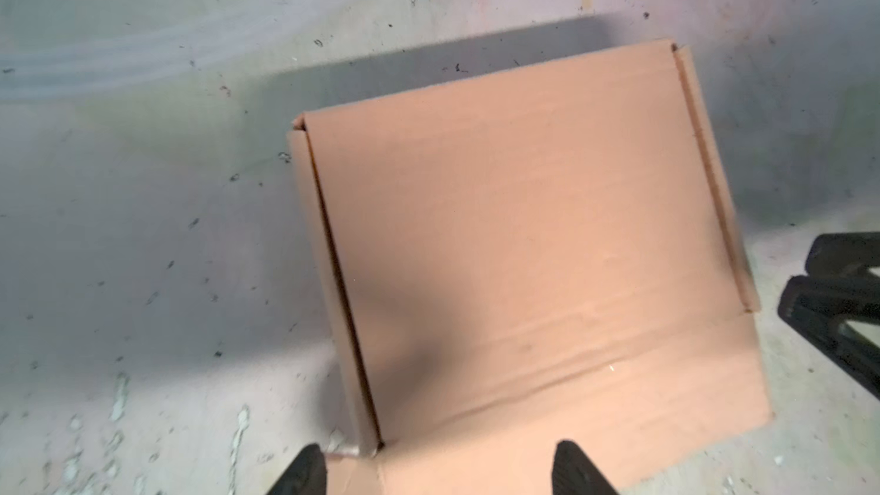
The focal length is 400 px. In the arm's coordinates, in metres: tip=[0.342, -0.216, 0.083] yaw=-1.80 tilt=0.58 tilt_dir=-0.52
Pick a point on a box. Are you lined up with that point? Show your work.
Box: pixel (540, 293)
Where the gripper would land: (413, 412)
Gap right in the image ≈ 0.044 m
Gap up in the image ≈ 0.035 m
Image right, in the arm's axes = (cos(yaw), sin(yaw)) = (cos(-1.80), sin(-1.80)) = (-0.227, -0.974)
Image up, in the arm's axes = (-sin(yaw), cos(yaw)) = (0.974, -0.227)
Move = gap right × image right + gap up × image up = 0.044 × (-0.227, -0.974) + 0.035 × (0.974, -0.227) = (0.024, -0.051) m
Goal = tip + move = (0.342, -0.216) + (0.024, -0.051) = (0.366, -0.267) m
Length of the move = √(0.024² + (-0.051)²) = 0.056 m
Lined up (within 0.02 m)? 0.056 ≥ 0.02, so no
